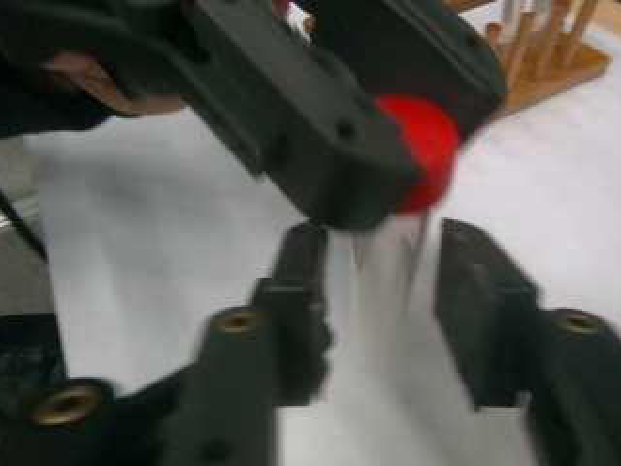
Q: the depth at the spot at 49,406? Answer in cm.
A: About 7.8 cm from the camera.
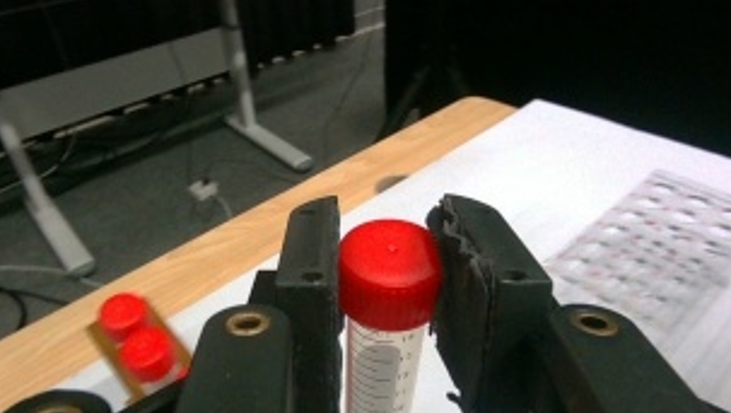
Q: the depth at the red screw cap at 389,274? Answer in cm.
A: About 8.2 cm from the camera.
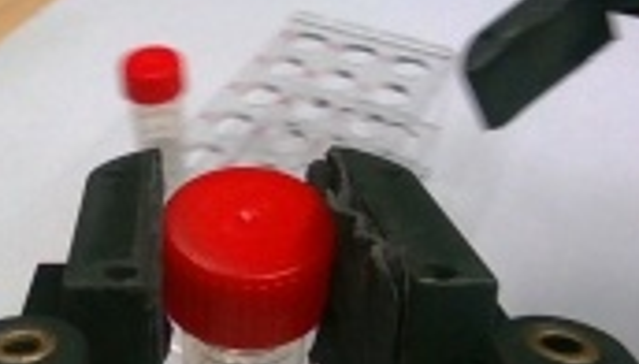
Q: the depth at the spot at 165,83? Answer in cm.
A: About 25.1 cm from the camera.
